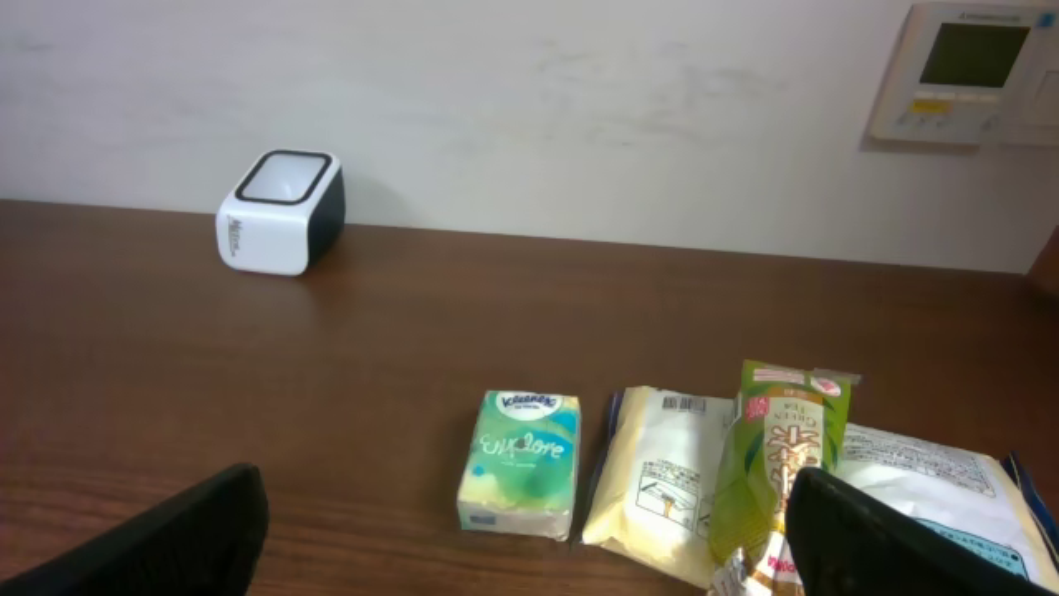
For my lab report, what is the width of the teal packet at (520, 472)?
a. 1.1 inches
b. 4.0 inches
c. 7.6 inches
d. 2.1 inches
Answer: d
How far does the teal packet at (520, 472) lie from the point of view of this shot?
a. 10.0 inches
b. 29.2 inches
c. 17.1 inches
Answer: a
